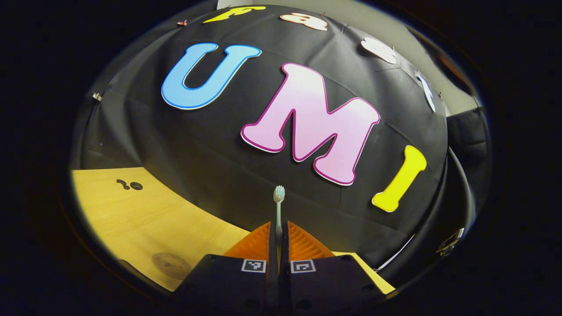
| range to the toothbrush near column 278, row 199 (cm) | 16 |
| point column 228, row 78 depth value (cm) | 33 |
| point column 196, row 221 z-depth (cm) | 35 |
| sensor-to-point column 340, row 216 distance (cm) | 42 |
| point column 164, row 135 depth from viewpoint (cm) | 35 |
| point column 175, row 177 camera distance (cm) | 39 |
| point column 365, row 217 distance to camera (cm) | 43 |
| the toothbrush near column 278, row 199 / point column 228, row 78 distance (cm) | 40 |
